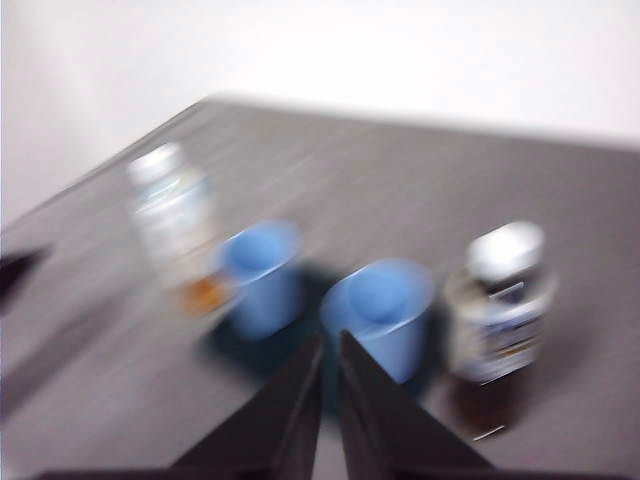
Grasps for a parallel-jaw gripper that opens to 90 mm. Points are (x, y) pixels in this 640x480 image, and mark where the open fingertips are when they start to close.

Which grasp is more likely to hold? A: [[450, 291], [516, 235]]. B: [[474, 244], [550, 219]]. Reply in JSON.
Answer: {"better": "A", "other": "misses"}

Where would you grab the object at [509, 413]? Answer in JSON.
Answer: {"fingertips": [[445, 271], [570, 271]]}

